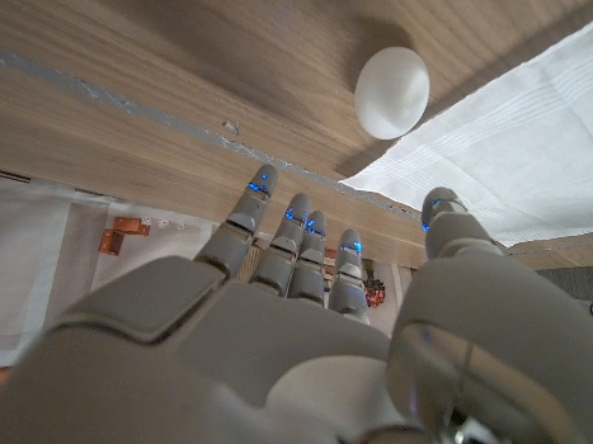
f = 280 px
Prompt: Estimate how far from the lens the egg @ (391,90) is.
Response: 15.2 centimeters

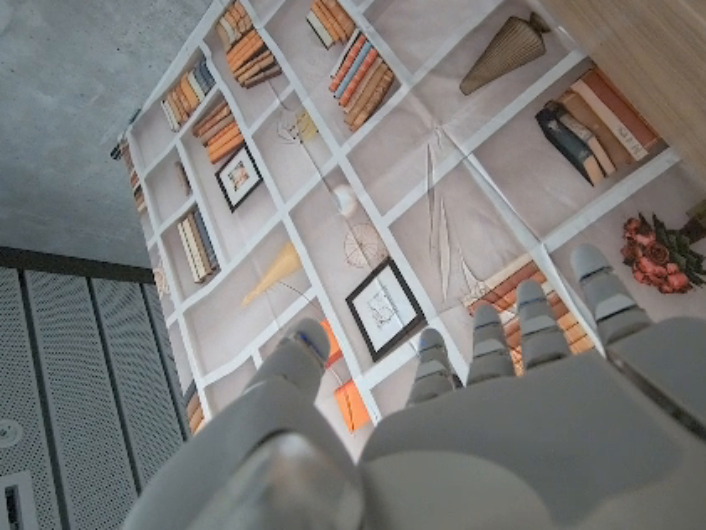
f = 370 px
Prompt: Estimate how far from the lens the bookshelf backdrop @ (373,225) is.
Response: 57.7 centimeters

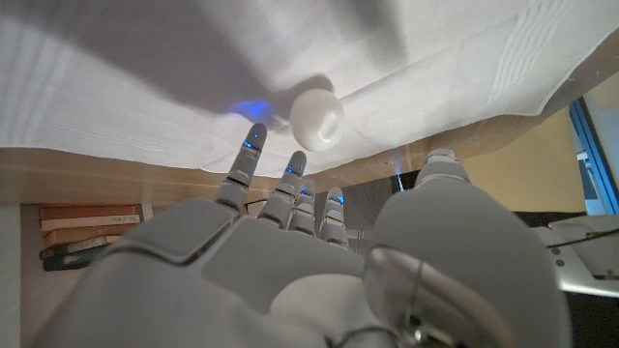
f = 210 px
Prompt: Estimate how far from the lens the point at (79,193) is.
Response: 31.0 centimeters

